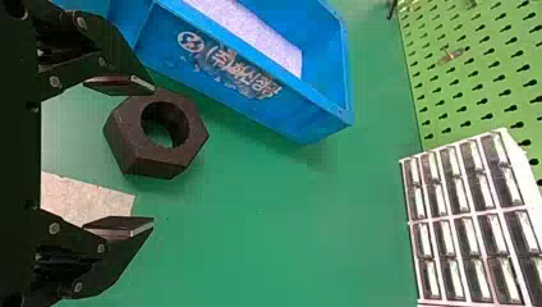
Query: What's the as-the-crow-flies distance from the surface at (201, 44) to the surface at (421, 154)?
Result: about 57.4 centimetres
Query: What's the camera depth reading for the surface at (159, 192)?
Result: about 30.4 centimetres
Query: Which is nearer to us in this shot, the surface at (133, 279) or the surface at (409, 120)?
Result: the surface at (133, 279)
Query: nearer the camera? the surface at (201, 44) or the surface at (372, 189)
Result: the surface at (201, 44)
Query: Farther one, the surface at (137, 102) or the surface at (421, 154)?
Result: the surface at (421, 154)
